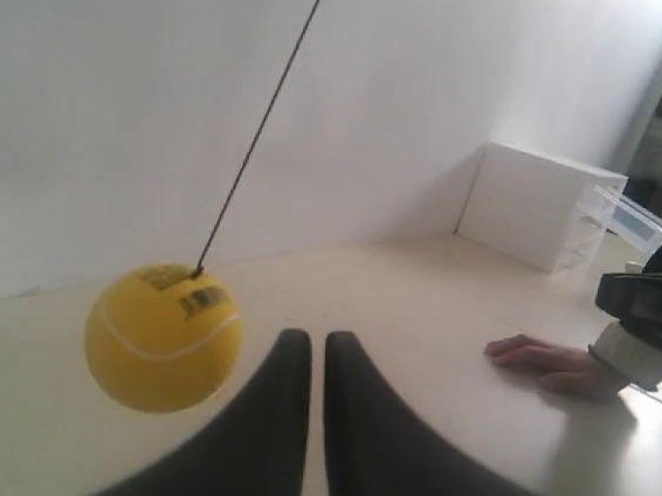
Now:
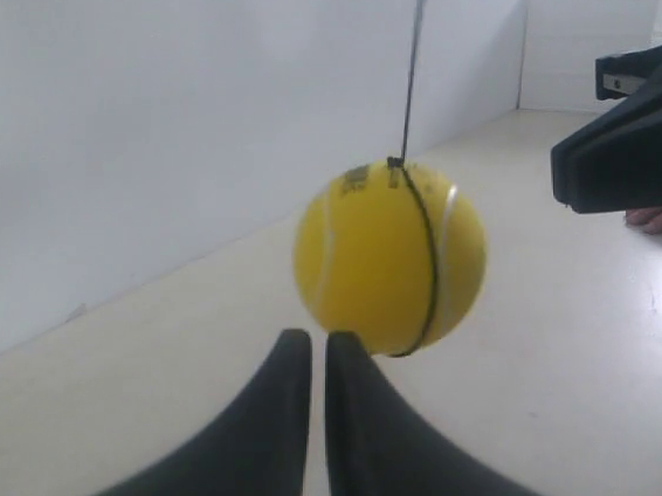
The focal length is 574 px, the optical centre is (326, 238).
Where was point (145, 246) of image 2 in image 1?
[104, 255]
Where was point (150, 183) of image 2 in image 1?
[125, 209]
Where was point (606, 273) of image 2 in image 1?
[446, 383]
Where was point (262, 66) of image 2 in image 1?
[243, 146]
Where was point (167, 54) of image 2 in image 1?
[172, 120]
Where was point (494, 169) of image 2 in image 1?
[409, 278]
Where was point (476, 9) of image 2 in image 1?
[436, 147]
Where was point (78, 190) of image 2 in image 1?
[69, 199]
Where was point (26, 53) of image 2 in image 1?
[68, 94]
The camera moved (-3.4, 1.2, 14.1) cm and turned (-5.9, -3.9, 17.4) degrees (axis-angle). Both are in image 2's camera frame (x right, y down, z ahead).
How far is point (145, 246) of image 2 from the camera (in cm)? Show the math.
Match in image 1: (104, 255)
Lens distortion: small
With the camera's turn undone = (104, 255) rotated by (5.9, 3.9, -17.4) degrees = (154, 255)
Parallax in x = 154 - 145 = 9 px, too small to triangulate
Depth by eye: about 52.3 cm
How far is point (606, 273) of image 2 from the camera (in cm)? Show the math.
Match in image 1: (446, 383)
Lens distortion: small
With the camera's turn undone = (446, 383) rotated by (5.9, 3.9, -17.4) degrees = (514, 276)
Parallax in x = 514 - 606 = -92 px
Pixels from centre = 514 - 326 = 188 px
Depth = (focal length * move right - pixels from centre * move ahead) / parallax = (574 * (-3.4) - 188 * 14.1) / (-92) = (-1951.6 - 2650.8) / (-92) = -4602.4 / (-92) = 50.0 cm
